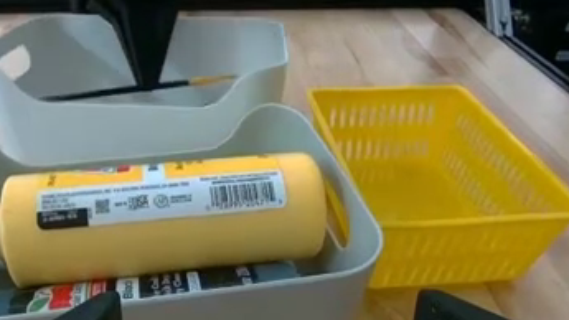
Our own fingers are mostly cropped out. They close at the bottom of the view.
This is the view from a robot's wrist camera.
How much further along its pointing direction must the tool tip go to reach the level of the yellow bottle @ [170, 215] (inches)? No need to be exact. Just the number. 4
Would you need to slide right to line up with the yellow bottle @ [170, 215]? Nope.
